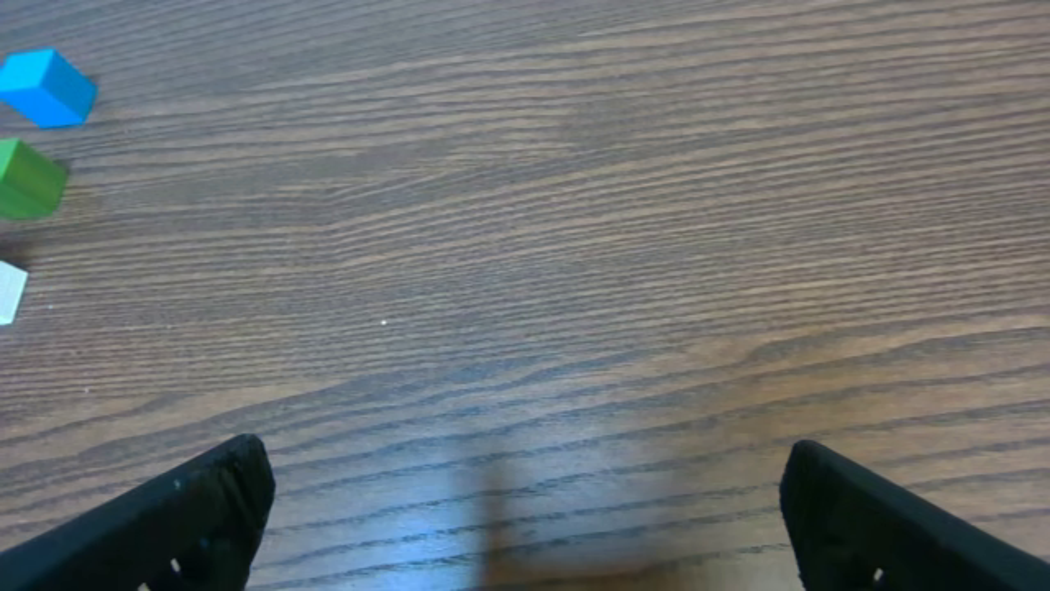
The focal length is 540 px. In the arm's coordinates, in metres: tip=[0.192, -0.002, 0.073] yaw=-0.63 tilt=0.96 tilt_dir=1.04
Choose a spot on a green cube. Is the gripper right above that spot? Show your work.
Green cube: at (30, 174)
Spot straight below the gripper: (560, 510)
Gap right in the picture ~ -0.248 m
Gap up in the picture ~ 0.143 m
Picture right, in the arm's axes = (cos(yaw), sin(yaw)) = (cos(-0.63), sin(-0.63)) = (0.808, -0.589)
Picture up, in the arm's axes = (-sin(yaw), cos(yaw)) = (0.589, 0.808)
Move = gap right * picture right + gap up * picture up = -0.248 * (0.808, -0.589) + 0.143 * (0.589, 0.808) = (-0.116, 0.262) m
New position = tip + move = (0.192, -0.002) + (-0.116, 0.262) = (0.076, 0.260) m
Distance to move = sqrt((-0.116)**2 + 0.262**2) = 0.287 m
Lined up (within 0.02 m)? 0.287 >= 0.02, so no
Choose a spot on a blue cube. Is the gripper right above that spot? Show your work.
Blue cube: at (45, 89)
Spot straight below the gripper: (560, 510)
Gap right in the picture ~ -0.259 m
Gap up in the picture ~ 0.195 m
Picture right, in the arm's axes = (cos(yaw), sin(yaw)) = (cos(-0.63), sin(-0.63)) = (0.808, -0.589)
Picture up, in the arm's axes = (-sin(yaw), cos(yaw)) = (0.589, 0.808)
Move = gap right * picture right + gap up * picture up = -0.259 * (0.808, -0.589) + 0.195 * (0.589, 0.808) = (-0.094, 0.310) m
New position = tip + move = (0.192, -0.002) + (-0.094, 0.310) = (0.098, 0.308) m
Distance to move = sqrt((-0.094)**2 + 0.310**2) = 0.324 m
Lined up (within 0.02 m)? 0.324 >= 0.02, so no
